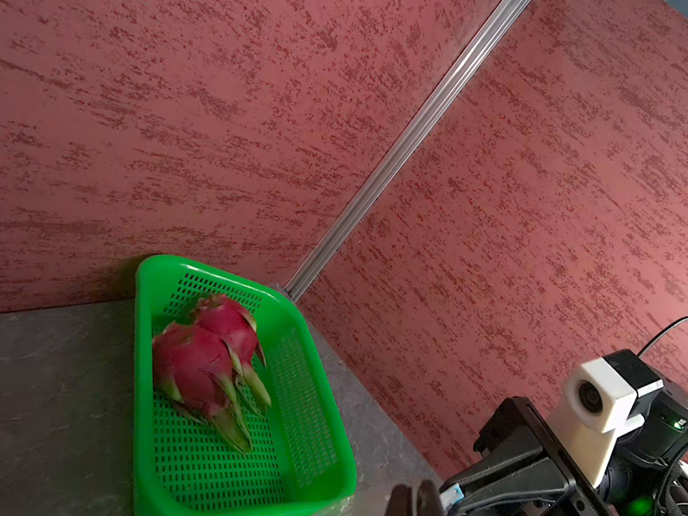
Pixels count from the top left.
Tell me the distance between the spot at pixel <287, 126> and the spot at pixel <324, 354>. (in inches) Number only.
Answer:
18.0
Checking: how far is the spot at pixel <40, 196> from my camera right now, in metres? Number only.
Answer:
0.451
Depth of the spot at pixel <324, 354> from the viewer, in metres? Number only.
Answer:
0.852
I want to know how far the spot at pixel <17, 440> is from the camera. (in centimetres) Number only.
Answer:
42.1
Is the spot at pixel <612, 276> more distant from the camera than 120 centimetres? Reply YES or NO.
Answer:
NO
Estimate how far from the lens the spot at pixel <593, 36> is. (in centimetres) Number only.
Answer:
69.9
